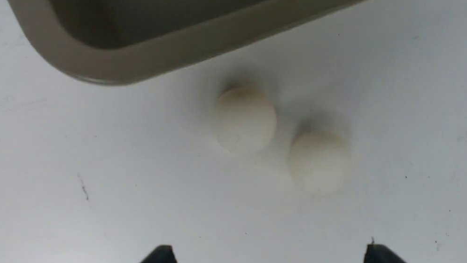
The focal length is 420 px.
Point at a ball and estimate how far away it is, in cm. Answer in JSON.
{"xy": [245, 111], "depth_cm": 23.9}
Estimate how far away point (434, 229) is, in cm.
31.1
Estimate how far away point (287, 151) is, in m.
0.283
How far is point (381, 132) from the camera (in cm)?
29.8
